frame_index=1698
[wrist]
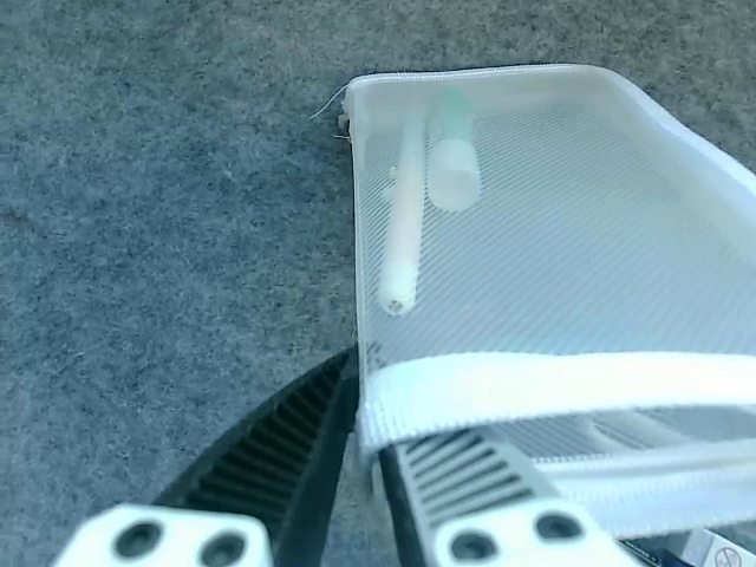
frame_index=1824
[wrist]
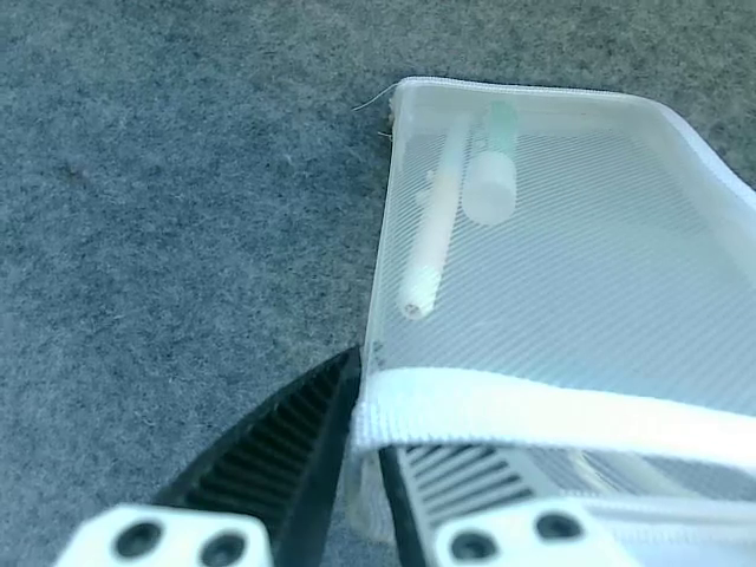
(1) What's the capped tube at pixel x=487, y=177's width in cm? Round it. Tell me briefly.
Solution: 2 cm wide.
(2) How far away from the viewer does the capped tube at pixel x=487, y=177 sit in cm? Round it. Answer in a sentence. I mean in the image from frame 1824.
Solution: The camera is 26 cm from the capped tube at pixel x=487, y=177.
